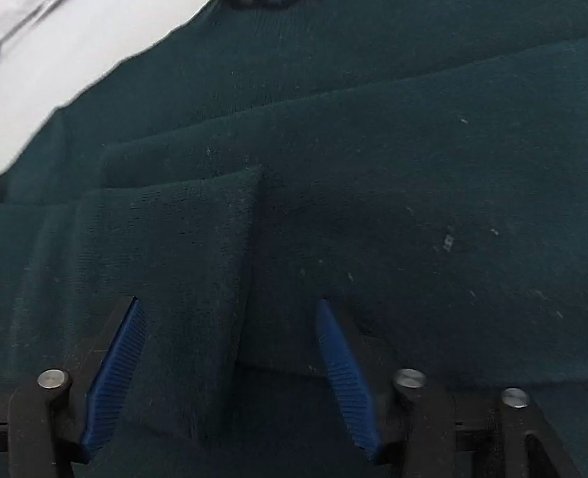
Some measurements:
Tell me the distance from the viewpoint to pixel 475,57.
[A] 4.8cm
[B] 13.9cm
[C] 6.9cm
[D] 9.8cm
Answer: B
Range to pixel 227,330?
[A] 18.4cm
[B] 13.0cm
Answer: B
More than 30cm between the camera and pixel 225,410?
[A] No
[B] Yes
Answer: A
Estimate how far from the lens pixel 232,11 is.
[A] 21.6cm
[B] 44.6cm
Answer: A
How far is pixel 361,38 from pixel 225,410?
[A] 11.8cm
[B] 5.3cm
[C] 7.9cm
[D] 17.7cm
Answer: D
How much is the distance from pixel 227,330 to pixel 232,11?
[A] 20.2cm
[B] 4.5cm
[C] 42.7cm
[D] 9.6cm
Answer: A
